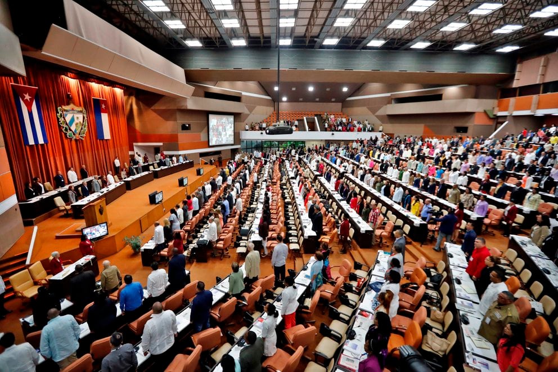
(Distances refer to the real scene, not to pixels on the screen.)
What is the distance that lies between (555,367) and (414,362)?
2.29 metres

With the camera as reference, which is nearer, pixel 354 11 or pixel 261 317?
pixel 261 317

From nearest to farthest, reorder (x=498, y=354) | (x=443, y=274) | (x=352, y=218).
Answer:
(x=498, y=354) → (x=443, y=274) → (x=352, y=218)

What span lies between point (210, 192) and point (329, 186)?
6.87 metres

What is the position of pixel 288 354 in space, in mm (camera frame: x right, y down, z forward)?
(163, 2803, 4160)

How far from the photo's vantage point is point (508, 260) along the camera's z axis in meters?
6.69

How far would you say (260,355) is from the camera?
11.8 feet

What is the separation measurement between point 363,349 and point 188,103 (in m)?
22.1

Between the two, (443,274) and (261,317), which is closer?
(261,317)

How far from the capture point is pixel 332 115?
35.1 m

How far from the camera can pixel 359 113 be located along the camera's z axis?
33.6 metres

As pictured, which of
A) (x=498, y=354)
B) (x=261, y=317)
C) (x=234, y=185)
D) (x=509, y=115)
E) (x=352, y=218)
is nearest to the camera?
(x=498, y=354)

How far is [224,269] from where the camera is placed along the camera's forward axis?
7926 millimetres

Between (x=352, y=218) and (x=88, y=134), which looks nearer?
(x=352, y=218)

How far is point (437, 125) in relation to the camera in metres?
25.9

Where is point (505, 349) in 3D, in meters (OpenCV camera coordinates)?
(3.09, 2.24, 3.42)

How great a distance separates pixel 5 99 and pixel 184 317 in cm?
1169

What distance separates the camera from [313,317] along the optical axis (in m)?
5.74

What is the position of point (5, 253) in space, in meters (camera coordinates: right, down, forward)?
(-8.30, 2.05, 7.62)

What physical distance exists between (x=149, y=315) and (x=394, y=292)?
4575 millimetres

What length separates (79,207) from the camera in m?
10.5

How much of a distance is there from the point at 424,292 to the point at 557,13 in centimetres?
1625

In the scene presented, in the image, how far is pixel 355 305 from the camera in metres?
5.49
